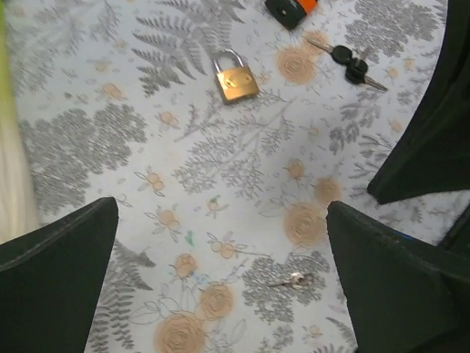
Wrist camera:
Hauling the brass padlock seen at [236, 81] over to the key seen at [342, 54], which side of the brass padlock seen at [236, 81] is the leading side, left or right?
Right
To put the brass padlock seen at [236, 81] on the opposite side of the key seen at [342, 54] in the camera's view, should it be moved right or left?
Right
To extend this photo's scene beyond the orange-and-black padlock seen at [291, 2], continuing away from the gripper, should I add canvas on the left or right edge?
Right
